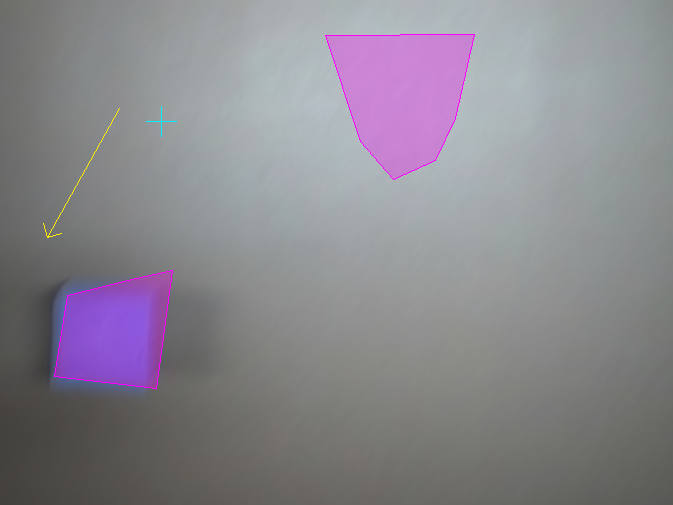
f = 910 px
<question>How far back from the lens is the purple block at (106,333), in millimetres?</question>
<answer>550 mm</answer>
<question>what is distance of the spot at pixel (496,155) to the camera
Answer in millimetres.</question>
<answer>639 mm</answer>
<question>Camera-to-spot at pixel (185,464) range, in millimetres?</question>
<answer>624 mm</answer>
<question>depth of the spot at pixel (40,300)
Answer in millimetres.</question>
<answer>599 mm</answer>
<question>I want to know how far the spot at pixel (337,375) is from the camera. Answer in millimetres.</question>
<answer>635 mm</answer>
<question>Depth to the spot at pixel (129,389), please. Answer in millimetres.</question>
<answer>613 mm</answer>
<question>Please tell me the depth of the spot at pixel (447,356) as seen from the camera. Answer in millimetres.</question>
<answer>646 mm</answer>
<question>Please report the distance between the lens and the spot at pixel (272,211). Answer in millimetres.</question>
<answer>619 mm</answer>
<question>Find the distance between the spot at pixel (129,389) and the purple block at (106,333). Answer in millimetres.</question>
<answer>77 mm</answer>
